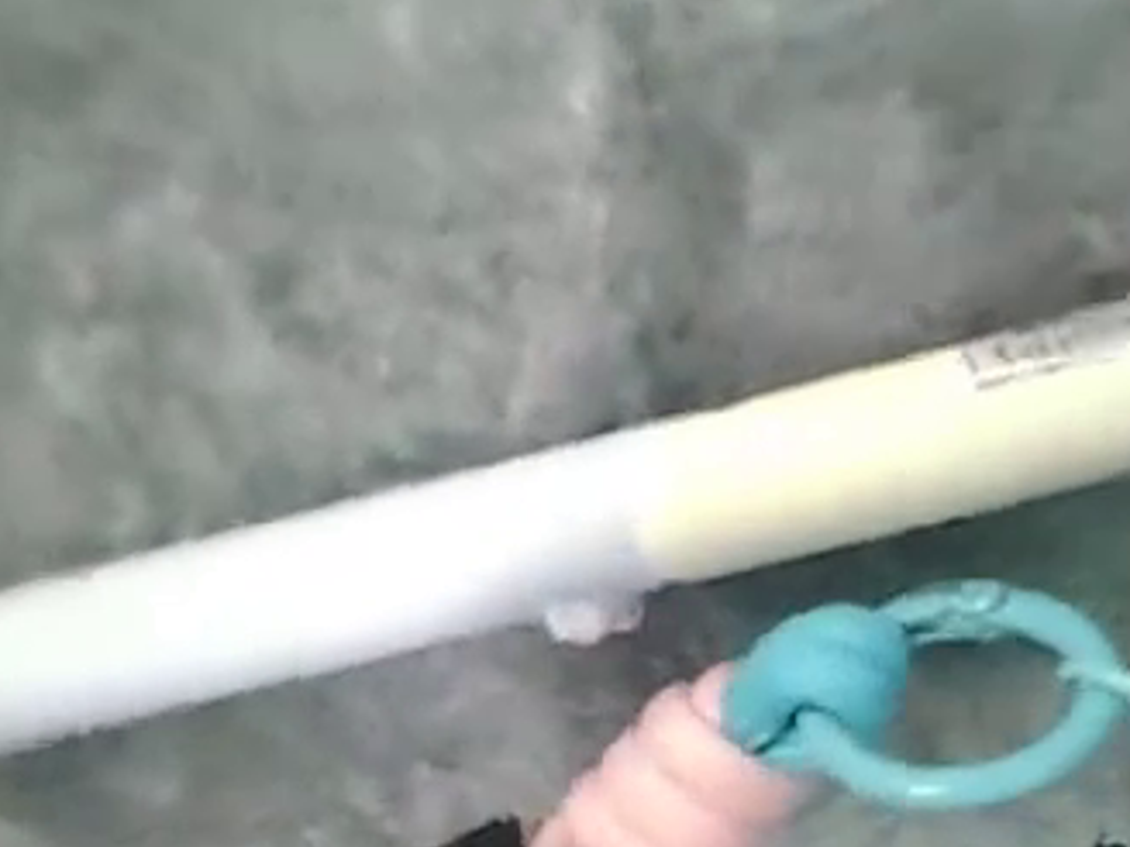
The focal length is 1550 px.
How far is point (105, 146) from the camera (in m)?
0.111
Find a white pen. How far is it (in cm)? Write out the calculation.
Location: (494, 549)
Edge pixels: (486, 466), (527, 622)
Apparent span = √((527 − 486)² + (622 − 466)²) = 161 px
Actual span ≈ 1.2 cm
Distance = focal length × actual span ÷ apparent span = 1550 × 1.2 ÷ 161 = 11.6 cm
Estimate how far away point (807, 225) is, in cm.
11.2
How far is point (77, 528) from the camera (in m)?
0.123
